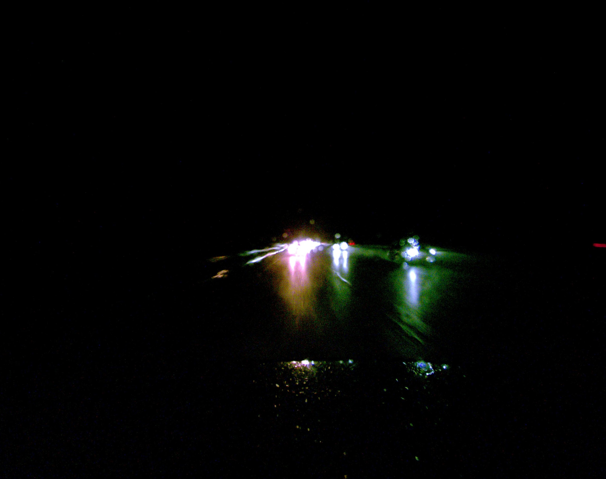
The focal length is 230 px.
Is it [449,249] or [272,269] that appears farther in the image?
[449,249]

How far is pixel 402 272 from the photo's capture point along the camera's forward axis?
11.8 metres

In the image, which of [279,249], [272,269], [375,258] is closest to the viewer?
[272,269]

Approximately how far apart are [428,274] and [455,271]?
184 cm

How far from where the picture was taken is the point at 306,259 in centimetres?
2166

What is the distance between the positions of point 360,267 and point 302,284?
6.33 meters

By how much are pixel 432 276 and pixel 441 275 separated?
622mm

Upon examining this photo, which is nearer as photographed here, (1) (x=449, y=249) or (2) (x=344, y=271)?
(2) (x=344, y=271)

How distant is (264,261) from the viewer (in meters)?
20.3

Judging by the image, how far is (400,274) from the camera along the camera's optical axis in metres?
11.0

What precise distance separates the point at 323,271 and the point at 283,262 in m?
7.33

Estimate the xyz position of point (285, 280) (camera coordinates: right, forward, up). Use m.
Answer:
(-0.78, 10.19, -1.84)

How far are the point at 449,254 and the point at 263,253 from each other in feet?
75.3

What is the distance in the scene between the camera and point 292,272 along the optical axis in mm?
12678

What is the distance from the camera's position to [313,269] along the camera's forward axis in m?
14.2

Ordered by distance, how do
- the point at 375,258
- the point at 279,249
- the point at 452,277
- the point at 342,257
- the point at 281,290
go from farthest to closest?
the point at 279,249, the point at 342,257, the point at 375,258, the point at 452,277, the point at 281,290

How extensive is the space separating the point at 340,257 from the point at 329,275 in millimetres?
12050

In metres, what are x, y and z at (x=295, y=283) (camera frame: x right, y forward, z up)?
(-0.30, 9.33, -1.83)

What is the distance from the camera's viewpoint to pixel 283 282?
978 cm

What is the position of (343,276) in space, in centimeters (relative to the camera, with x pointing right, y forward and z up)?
(191, 1079, -176)

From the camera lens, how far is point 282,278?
10703mm

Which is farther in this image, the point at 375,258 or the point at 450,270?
the point at 375,258

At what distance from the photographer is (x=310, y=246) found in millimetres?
71798
